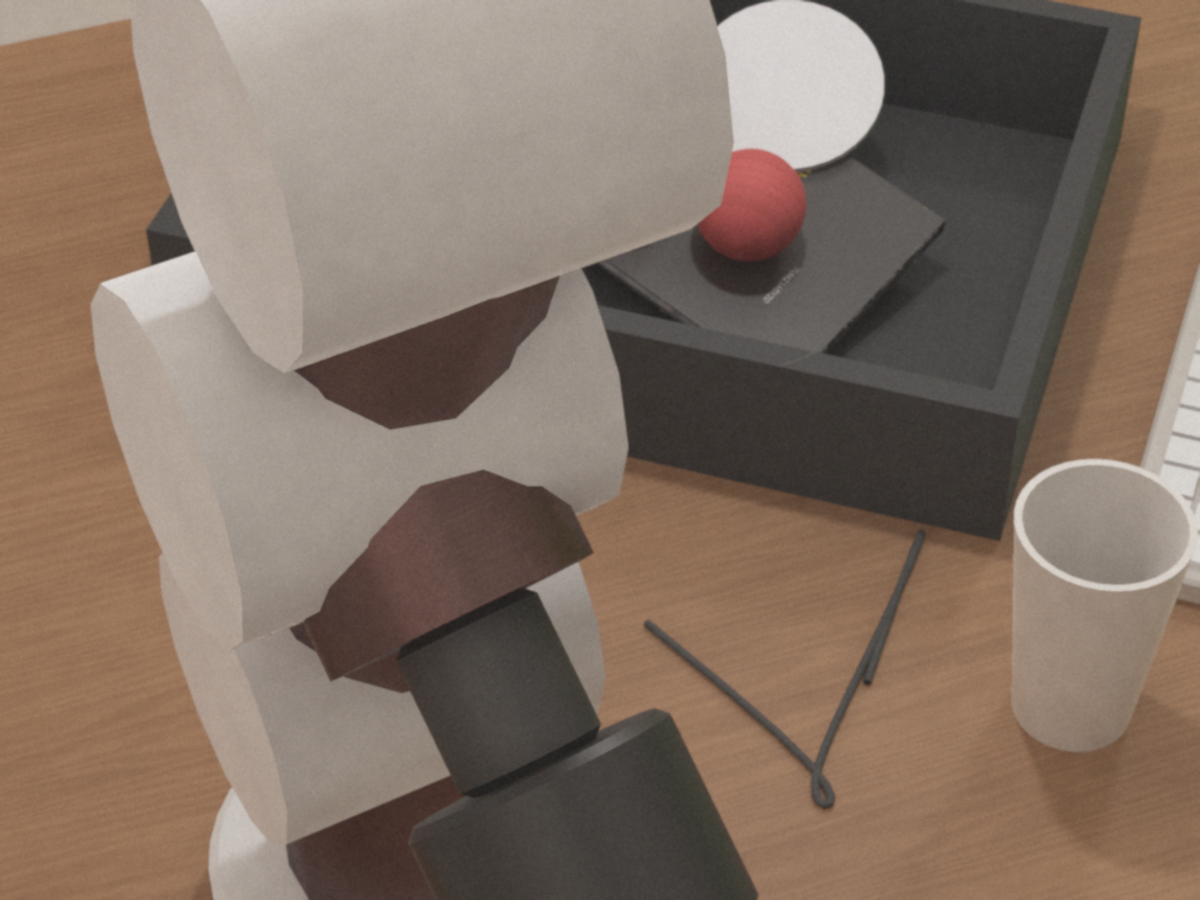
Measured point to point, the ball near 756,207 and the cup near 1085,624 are 28.6 cm apart.
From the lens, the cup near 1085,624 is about 101.6 cm away.
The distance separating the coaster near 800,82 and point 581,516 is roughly 25.9 cm.
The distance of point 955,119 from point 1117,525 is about 37.2 cm.
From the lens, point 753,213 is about 121.0 cm away.
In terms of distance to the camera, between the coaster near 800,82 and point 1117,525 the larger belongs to the coaster near 800,82.
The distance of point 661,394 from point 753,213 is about 10.2 cm.
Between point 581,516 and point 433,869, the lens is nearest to point 433,869.
